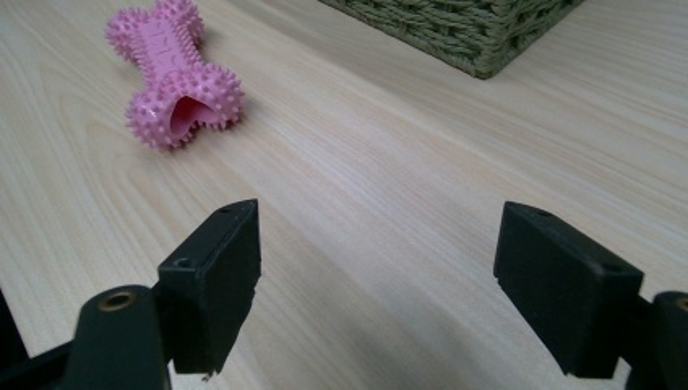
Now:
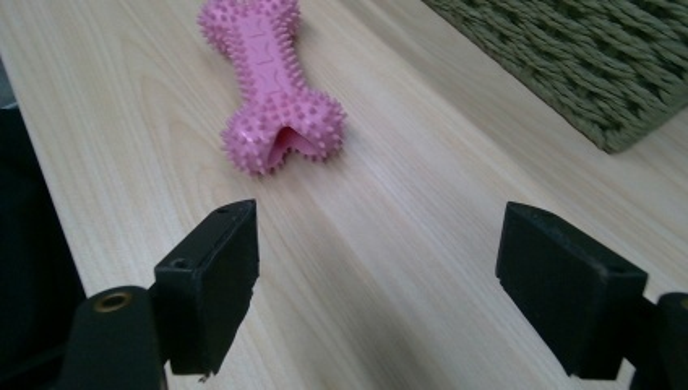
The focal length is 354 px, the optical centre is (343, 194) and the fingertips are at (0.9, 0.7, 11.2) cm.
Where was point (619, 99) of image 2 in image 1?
[470, 27]
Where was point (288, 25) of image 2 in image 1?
[188, 26]
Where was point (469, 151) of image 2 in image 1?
[362, 99]
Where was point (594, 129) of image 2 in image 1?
[465, 61]
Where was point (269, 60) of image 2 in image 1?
[167, 49]
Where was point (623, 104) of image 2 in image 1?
[475, 30]
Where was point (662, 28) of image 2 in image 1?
out of view
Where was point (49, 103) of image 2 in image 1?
out of view
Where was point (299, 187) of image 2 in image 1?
[209, 155]
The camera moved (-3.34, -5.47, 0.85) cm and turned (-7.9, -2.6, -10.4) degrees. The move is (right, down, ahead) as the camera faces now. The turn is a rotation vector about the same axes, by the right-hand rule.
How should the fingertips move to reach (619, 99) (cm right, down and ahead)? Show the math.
Same point in image 1: (470, 27)
Lens distortion: small
Corrected for the turn = (470, 27) rotated by (7.9, 2.6, 10.4) degrees = (535, -10)
Disparity in y = -10 - 99 = -109 px
Pixels from centre = -10 - 194 = -204 px
Depth = (focal length · move down - pixels from centre · move ahead) / disparity = (354 · (-5.47) - (-204) · 0.85) / (-109) = (-1936.38 - (-173.4)) / (-109) = -1762.98 / (-109) = 16.2 cm
Right of the camera ≈ 12.8 cm
Down from the camera ≈ -4.4 cm
From the fingertips = (right, down, depth) - fingertips = (12.8, -4.4, 16.2) - (0.9, 0.7, 11.2) = (11.9, -5.1, 5.0) cm
Between the fingers? no
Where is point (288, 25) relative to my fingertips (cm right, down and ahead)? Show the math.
Same point in image 1: (188, 26)
Lens distortion: small
Corrected for the turn = (188, 26) rotated by (7.9, 2.6, 10.4) degrees = (234, -61)
Disparity in y = -61 - 25 = -86 px
Pixels from centre = -61 - 194 = -255 px
Depth = (focal length · move down - pixels from centre · move ahead) / disparity = (354 · (-5.47) - (-255) · 0.85) / (-86) = (-1936.38 - (-216.75)) / (-86) = -1719.63 / (-86) = 20.0 cm
Right of the camera = (x - centre x) · depth / focal length = (288 - 343) · 20.0 / 354 = -3.1 cm
Down from the camera = (y - centre y) · depth / focal length = (25 - 194) · 20.0 / 354 = -9.5 cm
From the fingertips = (right, down, depth) - fingertips = (-3.1, -9.5, 20.0) - (0.9, 0.7, 11.2) = (-4.0, -10.2, 8.8) cm
Between the fingers? no
